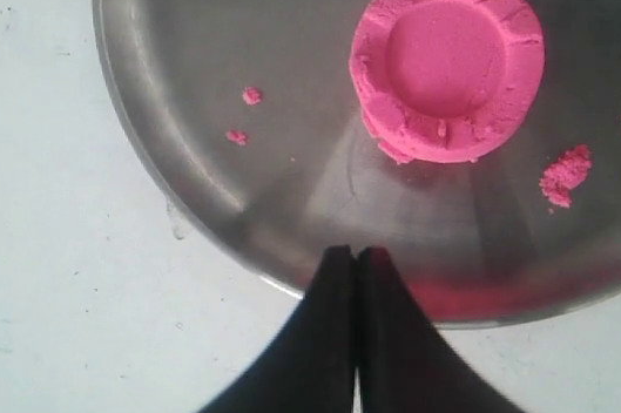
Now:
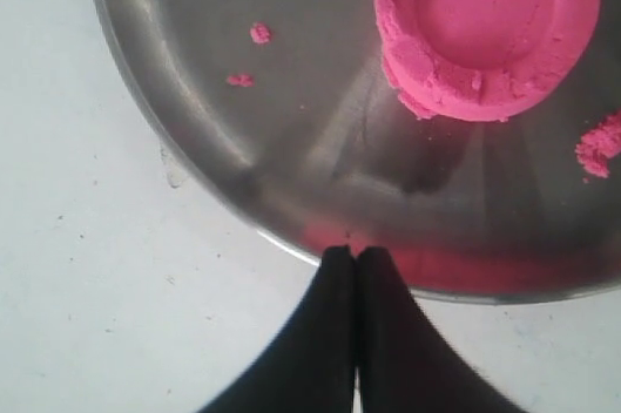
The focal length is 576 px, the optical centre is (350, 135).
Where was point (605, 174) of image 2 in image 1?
[567, 204]
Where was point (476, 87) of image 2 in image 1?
[441, 134]
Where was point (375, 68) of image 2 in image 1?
[356, 122]
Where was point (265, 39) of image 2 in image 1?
[257, 100]
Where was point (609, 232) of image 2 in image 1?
[575, 258]
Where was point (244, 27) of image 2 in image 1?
[237, 90]
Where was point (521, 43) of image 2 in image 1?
[479, 94]
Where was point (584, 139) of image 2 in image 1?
[546, 173]
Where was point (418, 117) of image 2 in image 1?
[397, 162]
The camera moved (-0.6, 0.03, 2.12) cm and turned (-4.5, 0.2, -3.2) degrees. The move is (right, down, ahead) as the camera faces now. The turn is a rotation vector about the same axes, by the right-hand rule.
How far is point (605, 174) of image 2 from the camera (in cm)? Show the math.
Same point in image 1: (567, 204)
Lens distortion: small
Corrected for the turn = (567, 204) rotated by (4.5, -0.2, 3.2) degrees = (560, 170)
Shift in x = 560 - 605 = -45 px
Pixels from centre = 560 - 350 = 210 px
Depth = (focal length · move right - pixels from centre · move ahead) / shift = (576 · (-0.6) - 210 · 2.12) / (-45) = (-345.6 - 445.2) / (-45) = -790.8 / (-45) = 17.6 cm
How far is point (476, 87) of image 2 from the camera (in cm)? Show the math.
Same point in image 1: (441, 134)
Lens distortion: small
Corrected for the turn = (441, 134) rotated by (4.5, -0.2, 3.2) degrees = (440, 94)
Shift in x = 440 - 476 = -36 px
Pixels from centre = 440 - 350 = 90 px
Depth = (focal length · move right - pixels from centre · move ahead) / shift = (576 · (-0.6) - 90 · 2.12) / (-36) = (-345.6 - 190.8) / (-36) = -536.4 / (-36) = 14.9 cm
